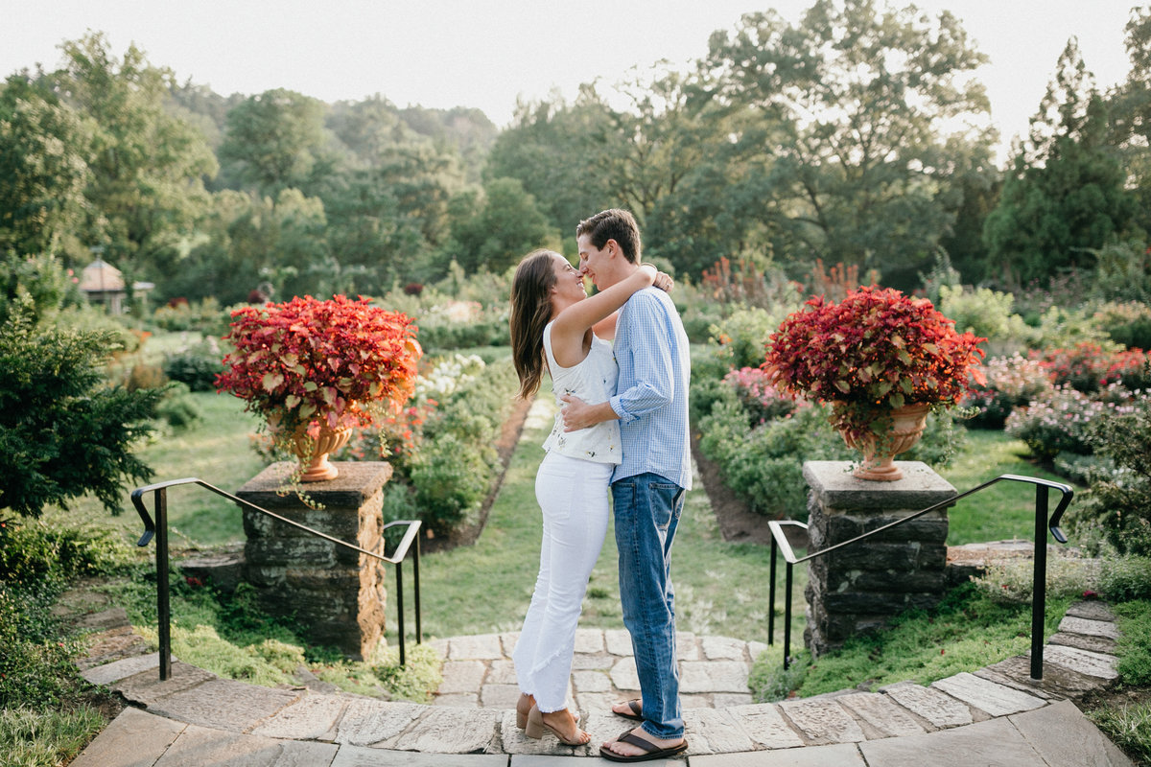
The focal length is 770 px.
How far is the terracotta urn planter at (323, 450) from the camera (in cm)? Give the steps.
Endpoints: (351, 429), (301, 480)
Real size ≈ 33.8 cm
Size in the image = sqrt((351 - 301)^2 + (480 - 429)^2) = 71 px
Distance = focal length * real size / size in the image = 770 * 33.8 / 71 = 366.6 cm
